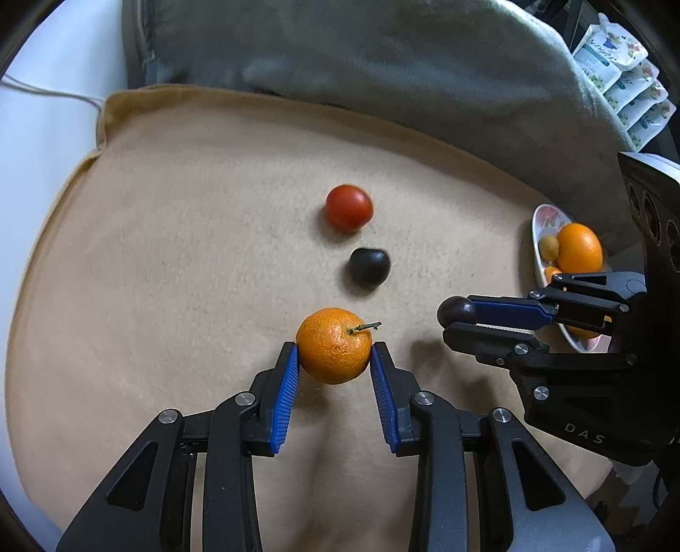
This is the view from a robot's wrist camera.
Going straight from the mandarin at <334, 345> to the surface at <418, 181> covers 6.5 inches.
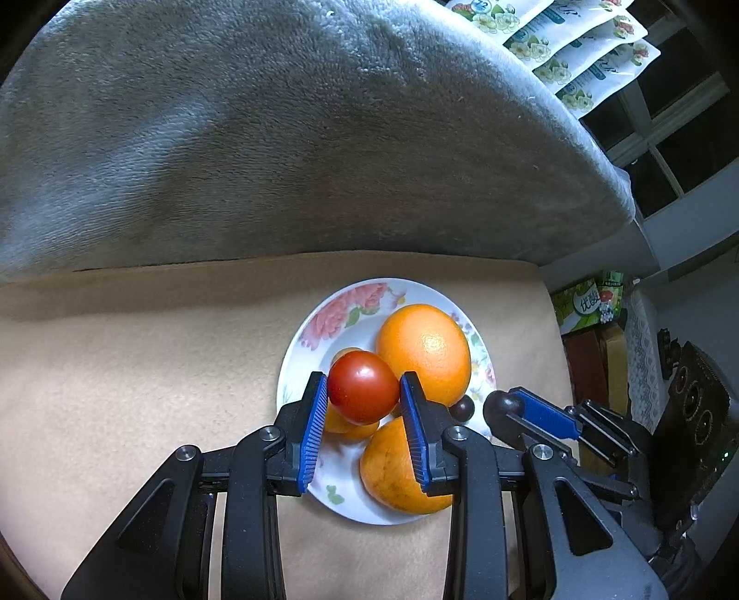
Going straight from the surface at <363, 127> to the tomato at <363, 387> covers 4.7 inches.
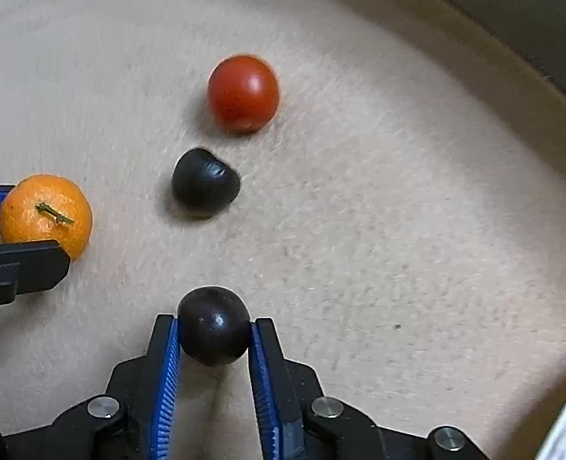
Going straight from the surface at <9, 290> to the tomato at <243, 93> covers 4.6 inches.
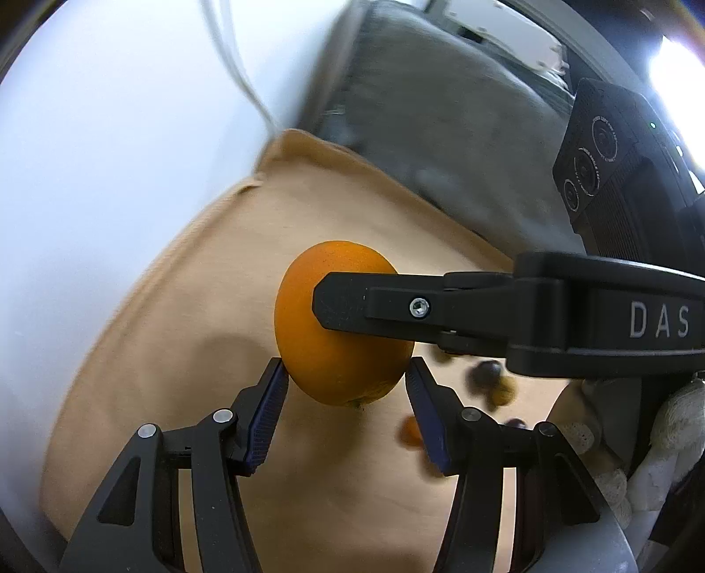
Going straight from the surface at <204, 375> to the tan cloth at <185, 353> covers 0.8 inches.
